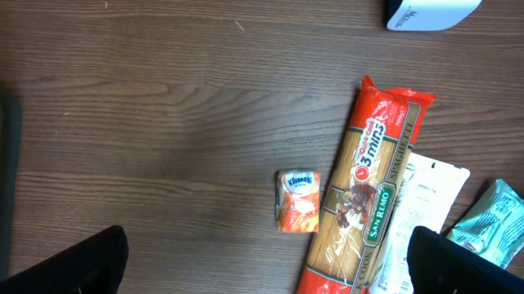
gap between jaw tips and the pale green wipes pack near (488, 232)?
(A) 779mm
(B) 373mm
(B)
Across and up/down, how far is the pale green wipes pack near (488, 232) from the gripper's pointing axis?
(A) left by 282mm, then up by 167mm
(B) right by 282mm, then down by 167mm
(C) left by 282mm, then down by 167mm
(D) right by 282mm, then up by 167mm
(B)
